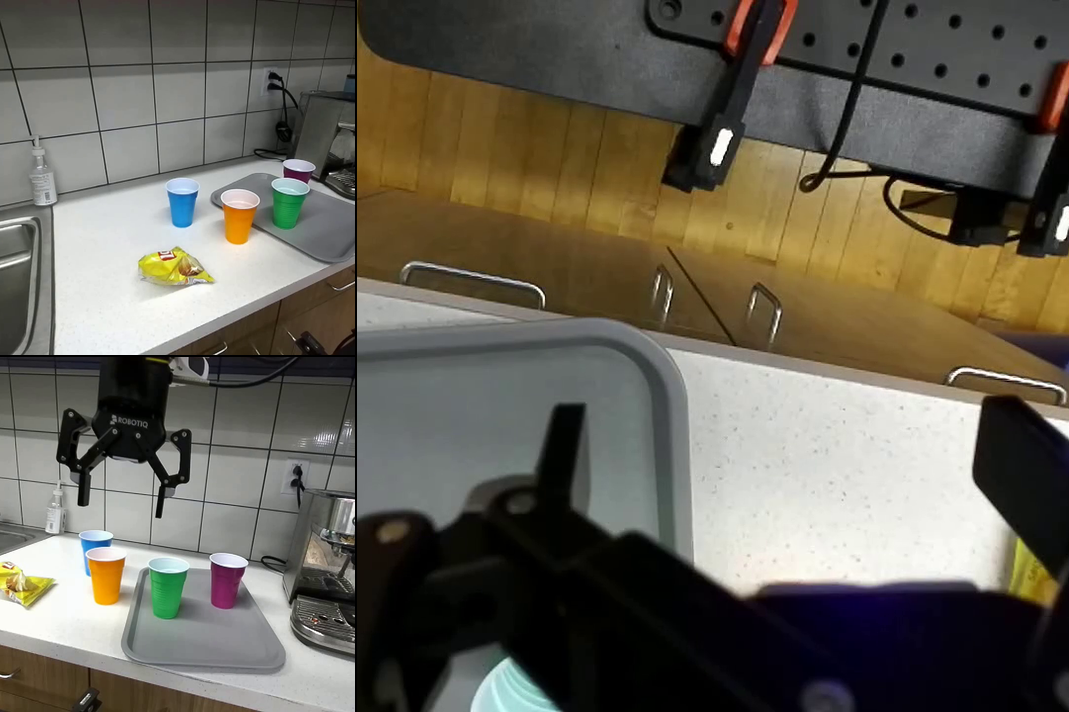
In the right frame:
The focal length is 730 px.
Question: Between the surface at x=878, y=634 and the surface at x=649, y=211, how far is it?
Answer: approx 118.7 cm

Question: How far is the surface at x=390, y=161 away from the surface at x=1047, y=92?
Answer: They're about 102.2 cm apart.

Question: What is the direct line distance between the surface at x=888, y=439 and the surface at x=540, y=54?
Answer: Roughly 30.5 cm.

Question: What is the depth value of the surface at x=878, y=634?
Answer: 9.1 cm from the camera.

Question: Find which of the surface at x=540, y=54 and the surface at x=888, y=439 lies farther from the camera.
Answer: The surface at x=888, y=439 lies farther out.

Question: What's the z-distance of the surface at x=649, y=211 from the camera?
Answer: Looks like 123.6 cm.

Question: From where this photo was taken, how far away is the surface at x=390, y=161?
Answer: The camera is 113.4 cm from the surface at x=390, y=161.

